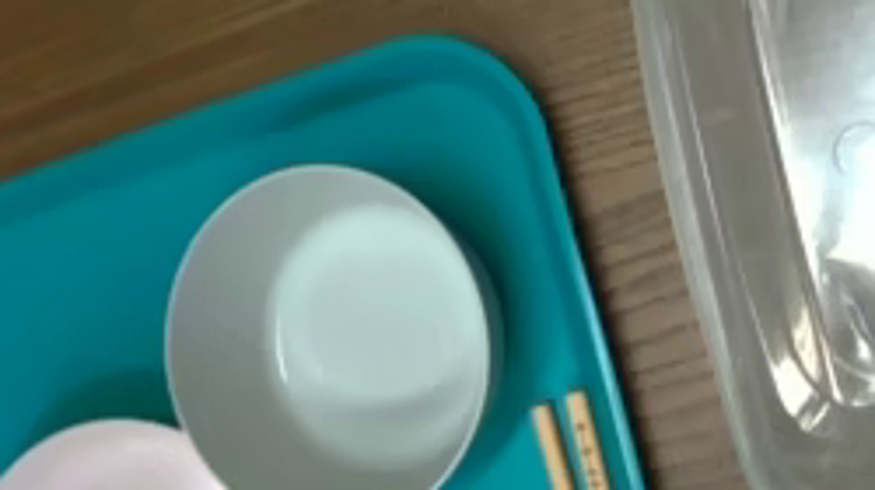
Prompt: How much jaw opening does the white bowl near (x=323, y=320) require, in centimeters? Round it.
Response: 12 cm

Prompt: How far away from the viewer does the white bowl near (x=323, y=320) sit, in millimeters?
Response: 418 mm

